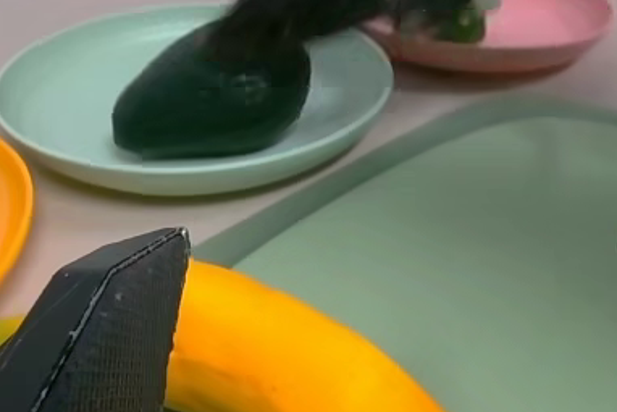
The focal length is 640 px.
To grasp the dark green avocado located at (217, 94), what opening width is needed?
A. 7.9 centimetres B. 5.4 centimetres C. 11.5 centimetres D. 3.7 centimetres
B

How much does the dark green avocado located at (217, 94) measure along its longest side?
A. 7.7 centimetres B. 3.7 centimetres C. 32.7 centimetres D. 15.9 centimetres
A

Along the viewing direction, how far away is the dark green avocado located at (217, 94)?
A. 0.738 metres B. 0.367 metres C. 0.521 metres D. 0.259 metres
D

